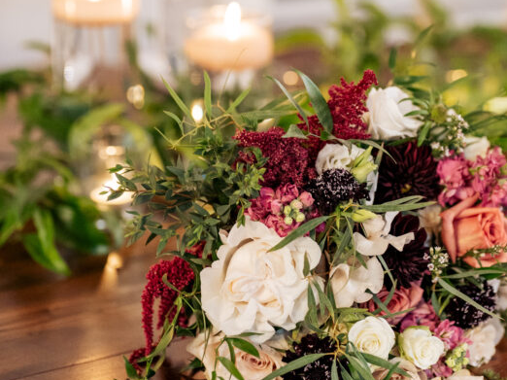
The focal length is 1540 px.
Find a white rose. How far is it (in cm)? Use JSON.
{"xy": [257, 282], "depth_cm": 102.2}
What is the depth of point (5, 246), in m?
1.32
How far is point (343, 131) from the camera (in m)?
1.06
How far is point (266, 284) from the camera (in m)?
1.02
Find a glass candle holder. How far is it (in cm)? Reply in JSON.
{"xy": [93, 30], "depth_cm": 146.8}
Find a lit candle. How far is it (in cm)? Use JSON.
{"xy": [230, 42], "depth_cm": 141.4}
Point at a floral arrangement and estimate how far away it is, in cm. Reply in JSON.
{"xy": [354, 253], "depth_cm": 103.9}
